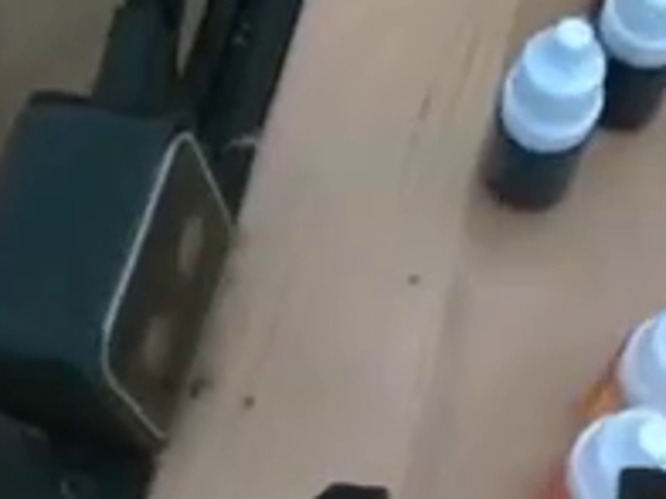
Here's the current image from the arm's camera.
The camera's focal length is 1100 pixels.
<question>Is pixel (x=494, y=140) further back in the scene than pixel (x=22, y=49)?</question>
<answer>no</answer>
<question>Is pixel (x=535, y=147) further back in the scene than pixel (x=355, y=497)?</question>
<answer>yes</answer>
<question>Is pixel (x=113, y=76) further back in the scene than pixel (x=321, y=8)?</question>
<answer>no</answer>
<question>Can you tell if pixel (x=541, y=52) is more than 0.4m away from the camera?</question>
<answer>no</answer>
<question>Please estimate how far pixel (x=113, y=76) lies from pixel (x=494, y=140). Report lengths in meters.</question>
<answer>around 0.072m</answer>
